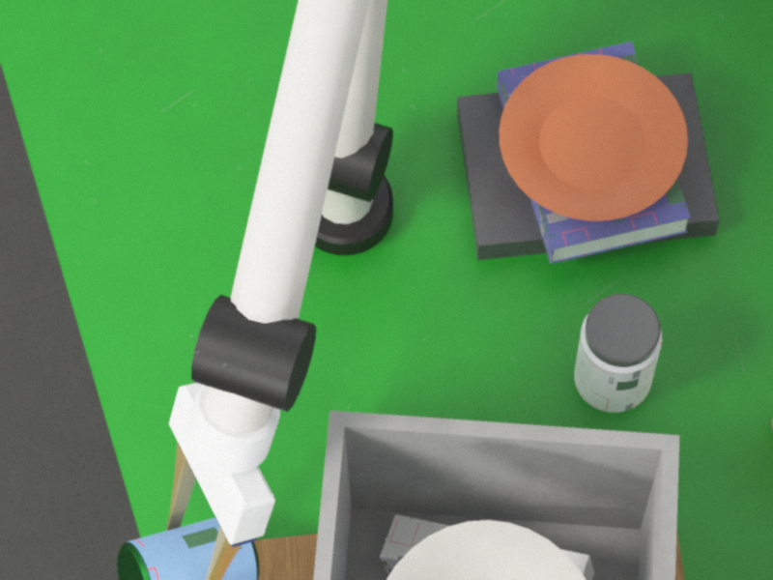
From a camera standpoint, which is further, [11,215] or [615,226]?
[11,215]

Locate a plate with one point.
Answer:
(593, 137)

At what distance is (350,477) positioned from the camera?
208.4 cm

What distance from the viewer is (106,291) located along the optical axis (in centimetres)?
226.4

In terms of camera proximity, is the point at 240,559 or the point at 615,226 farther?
the point at 615,226

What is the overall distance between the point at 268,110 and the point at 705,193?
45.2 centimetres

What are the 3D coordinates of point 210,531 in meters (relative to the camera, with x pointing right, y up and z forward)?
(-0.158, -0.215, 2.051)

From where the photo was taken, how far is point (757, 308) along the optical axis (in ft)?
7.37

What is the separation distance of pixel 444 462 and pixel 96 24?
0.66m

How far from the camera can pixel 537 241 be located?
88.43 inches

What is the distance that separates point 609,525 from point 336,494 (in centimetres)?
32.9

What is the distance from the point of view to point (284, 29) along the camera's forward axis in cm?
238.3

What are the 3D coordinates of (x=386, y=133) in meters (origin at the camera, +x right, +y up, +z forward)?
(0.000, 0.146, 2.151)

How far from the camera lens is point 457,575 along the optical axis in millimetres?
1923

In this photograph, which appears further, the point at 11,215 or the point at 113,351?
the point at 11,215

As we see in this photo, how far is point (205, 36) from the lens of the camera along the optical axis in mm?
2381

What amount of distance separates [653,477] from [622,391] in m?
0.15

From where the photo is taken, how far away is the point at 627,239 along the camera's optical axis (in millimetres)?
2228
